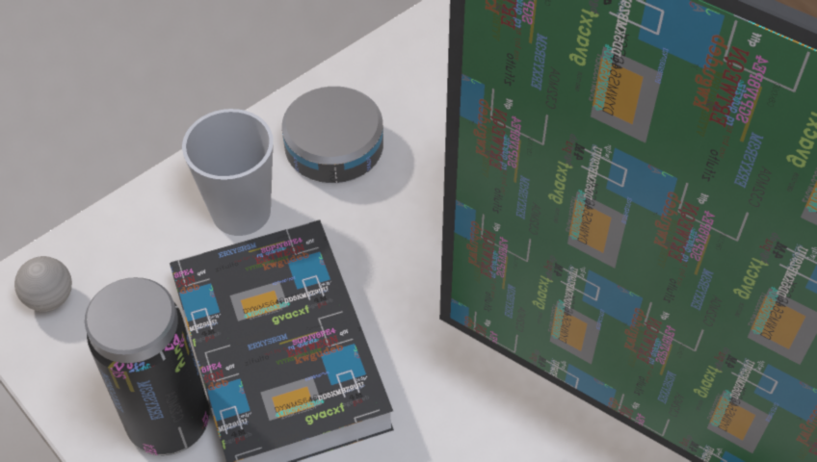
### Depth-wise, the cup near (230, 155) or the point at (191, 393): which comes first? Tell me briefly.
Closer: the point at (191, 393)

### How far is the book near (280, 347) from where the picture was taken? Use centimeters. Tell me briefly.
Around 89.9 centimeters.

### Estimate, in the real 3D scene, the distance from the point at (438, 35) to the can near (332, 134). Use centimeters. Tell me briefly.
I get 17.6 centimeters.

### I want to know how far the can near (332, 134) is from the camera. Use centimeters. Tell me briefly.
About 101.2 centimeters from the camera.

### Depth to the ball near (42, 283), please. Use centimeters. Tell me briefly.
It's about 92.4 centimeters away.

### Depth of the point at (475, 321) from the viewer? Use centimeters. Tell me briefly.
Approximately 81.3 centimeters.

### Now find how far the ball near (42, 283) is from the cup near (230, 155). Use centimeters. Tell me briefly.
Approximately 17.9 centimeters.

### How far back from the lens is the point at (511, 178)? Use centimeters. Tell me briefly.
Its depth is about 67.1 centimeters.

